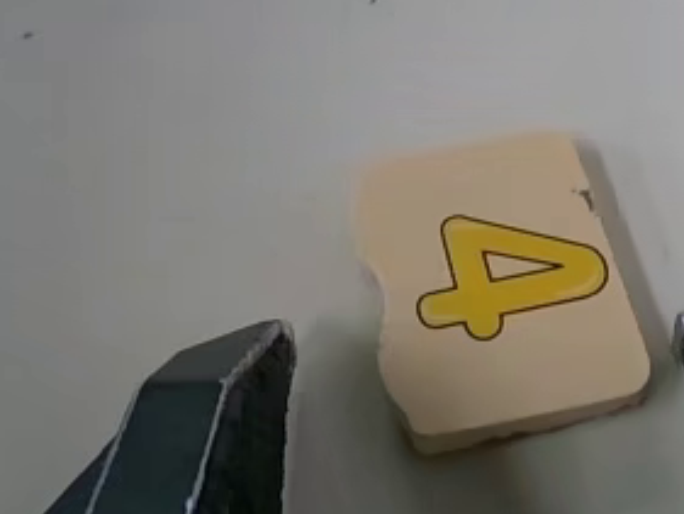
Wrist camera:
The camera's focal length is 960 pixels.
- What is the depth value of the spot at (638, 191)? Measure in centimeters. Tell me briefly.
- The spot at (638, 191) lies at roughly 10.9 cm from the camera.
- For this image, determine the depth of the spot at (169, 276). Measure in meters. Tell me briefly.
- The z-distance from the camera to the spot at (169, 276) is 0.112 m.
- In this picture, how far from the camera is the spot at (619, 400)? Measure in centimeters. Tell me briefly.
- The spot at (619, 400) is at a depth of 9.6 cm.
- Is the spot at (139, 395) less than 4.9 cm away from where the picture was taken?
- No.
